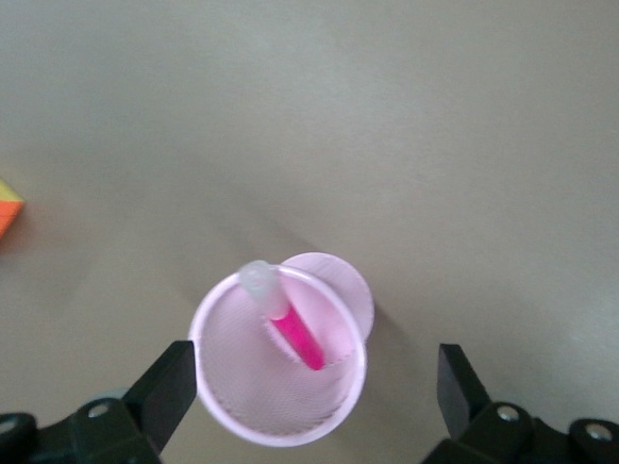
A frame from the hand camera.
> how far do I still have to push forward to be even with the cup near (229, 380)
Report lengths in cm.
About 6.0cm.
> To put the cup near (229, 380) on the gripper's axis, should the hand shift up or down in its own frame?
Down.
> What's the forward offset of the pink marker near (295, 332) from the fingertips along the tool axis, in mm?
About 67mm.
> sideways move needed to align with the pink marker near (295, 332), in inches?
Left: 0.7in.
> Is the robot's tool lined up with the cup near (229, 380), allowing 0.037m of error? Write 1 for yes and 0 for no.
0
